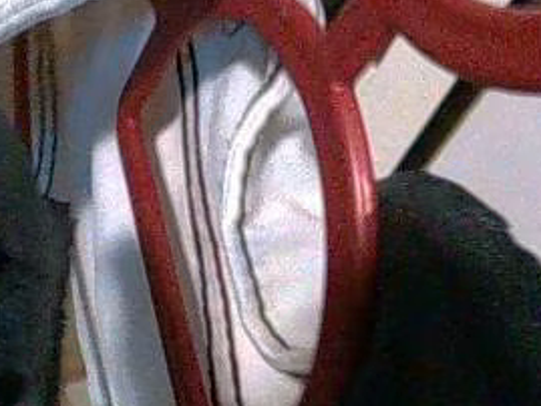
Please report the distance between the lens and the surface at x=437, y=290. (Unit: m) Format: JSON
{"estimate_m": 0.076}

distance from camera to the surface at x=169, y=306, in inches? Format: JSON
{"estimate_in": 4.7}

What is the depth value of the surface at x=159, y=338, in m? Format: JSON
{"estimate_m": 0.121}

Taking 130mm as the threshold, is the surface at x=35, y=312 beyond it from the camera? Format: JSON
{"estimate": false}

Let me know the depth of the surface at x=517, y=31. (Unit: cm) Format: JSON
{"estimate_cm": 6.9}

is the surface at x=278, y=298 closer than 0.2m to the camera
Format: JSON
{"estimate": true}

